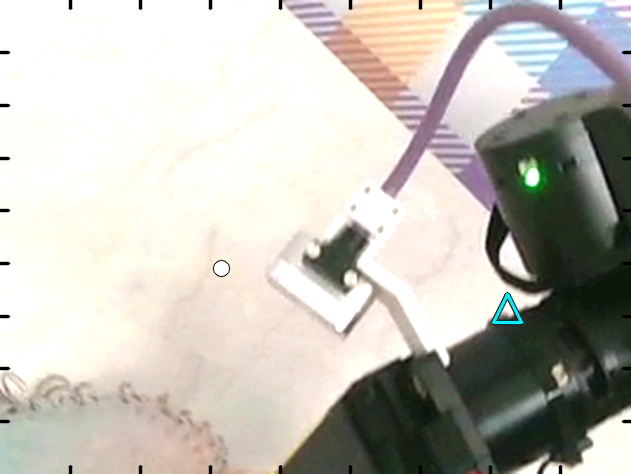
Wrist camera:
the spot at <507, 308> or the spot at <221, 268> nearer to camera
The spot at <221, 268>, it seems.
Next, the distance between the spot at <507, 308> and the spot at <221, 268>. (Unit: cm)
Somewhere around 22.6 cm.
